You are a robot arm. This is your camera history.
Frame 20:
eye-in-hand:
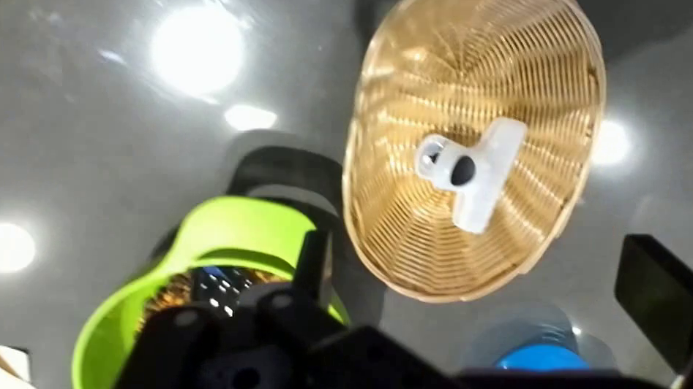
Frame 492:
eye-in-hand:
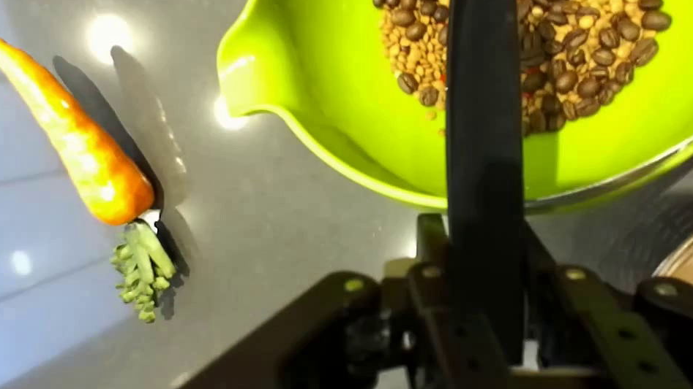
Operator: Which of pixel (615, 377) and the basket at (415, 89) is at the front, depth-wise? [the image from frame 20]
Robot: Pixel (615, 377)
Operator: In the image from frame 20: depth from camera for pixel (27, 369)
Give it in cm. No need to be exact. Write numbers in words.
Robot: Forty-five centimetres
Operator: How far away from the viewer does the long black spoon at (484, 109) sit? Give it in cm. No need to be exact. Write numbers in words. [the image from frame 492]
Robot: Fourteen centimetres
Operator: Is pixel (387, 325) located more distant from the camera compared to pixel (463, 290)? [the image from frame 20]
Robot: Yep
